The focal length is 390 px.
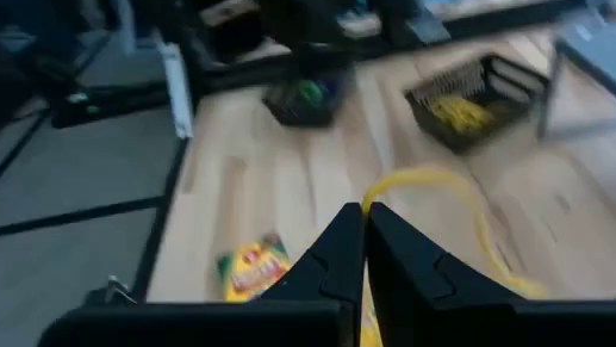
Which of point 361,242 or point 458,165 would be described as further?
point 458,165

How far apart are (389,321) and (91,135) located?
2.577 m

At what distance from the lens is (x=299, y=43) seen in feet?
0.772

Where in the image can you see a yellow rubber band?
(424,174)

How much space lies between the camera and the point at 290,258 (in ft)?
1.360

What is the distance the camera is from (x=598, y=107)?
0.467m

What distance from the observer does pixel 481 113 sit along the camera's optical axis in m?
0.478

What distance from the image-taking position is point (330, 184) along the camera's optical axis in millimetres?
478

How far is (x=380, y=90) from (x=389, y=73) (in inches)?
1.96

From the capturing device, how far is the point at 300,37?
0.230 metres

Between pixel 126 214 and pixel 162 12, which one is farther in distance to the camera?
pixel 126 214

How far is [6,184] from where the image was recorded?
7.037ft

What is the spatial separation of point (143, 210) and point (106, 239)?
0.258 m

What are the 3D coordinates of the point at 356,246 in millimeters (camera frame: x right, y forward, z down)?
(10, 78, 14)

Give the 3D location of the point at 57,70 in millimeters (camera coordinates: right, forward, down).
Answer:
(-419, 671, -172)

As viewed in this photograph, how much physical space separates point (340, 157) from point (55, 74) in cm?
51.3

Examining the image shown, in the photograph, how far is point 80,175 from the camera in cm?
204.8

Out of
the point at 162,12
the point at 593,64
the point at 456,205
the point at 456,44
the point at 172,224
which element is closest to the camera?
the point at 593,64
